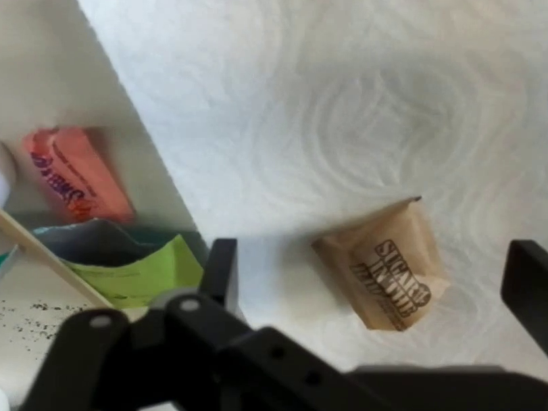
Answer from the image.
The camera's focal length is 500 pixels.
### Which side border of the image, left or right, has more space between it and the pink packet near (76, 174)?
Right

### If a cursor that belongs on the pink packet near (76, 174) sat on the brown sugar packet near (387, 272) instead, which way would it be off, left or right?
Right

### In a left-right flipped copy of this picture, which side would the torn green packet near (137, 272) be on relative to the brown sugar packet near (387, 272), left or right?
Right

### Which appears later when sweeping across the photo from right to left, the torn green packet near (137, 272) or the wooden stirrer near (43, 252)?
The wooden stirrer

